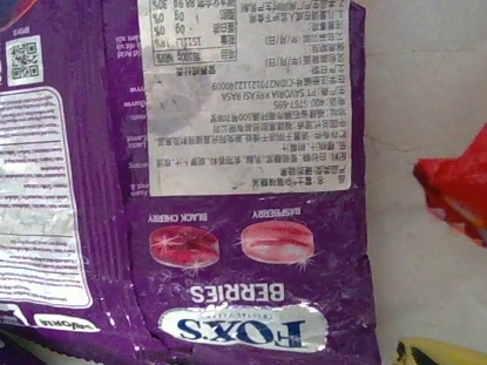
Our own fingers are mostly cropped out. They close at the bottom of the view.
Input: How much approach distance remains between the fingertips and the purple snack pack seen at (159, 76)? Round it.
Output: 5 cm
